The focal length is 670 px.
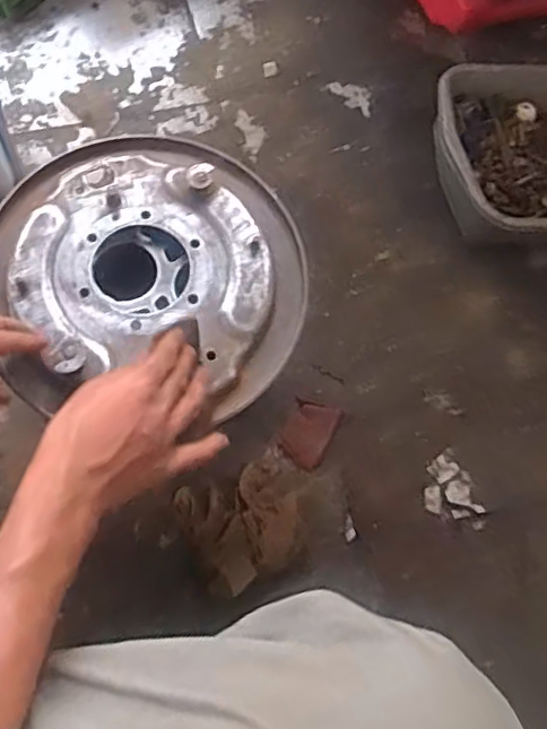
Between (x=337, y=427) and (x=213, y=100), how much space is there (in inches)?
20.54

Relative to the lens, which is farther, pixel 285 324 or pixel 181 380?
pixel 285 324

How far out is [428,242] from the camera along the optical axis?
3.160 ft

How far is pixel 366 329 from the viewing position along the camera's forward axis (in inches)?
36.07

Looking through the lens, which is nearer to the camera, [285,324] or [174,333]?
[174,333]

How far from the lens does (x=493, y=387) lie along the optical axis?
0.932 metres

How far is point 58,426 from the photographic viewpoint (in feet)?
1.470

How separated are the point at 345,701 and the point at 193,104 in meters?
0.846

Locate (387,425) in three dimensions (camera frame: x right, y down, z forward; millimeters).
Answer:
(131, 62, 896)

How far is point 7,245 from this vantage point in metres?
0.613

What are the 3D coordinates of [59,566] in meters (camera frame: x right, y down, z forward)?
(-0.124, 0.110, 0.401)

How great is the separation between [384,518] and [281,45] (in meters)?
0.723

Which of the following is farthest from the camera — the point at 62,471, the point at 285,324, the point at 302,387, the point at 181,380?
the point at 302,387

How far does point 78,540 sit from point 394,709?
0.182 meters

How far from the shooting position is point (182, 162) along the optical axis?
25.98 inches

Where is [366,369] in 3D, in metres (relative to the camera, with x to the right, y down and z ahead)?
(0.111, -0.005, 0.904)

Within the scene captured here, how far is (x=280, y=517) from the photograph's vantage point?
2.586 feet

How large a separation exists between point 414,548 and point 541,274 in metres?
0.398

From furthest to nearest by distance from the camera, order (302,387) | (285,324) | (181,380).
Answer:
(302,387) → (285,324) → (181,380)

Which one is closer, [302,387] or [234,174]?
[234,174]

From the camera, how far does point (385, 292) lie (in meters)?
0.934

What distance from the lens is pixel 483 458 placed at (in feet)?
2.973

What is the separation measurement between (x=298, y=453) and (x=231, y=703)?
495 millimetres
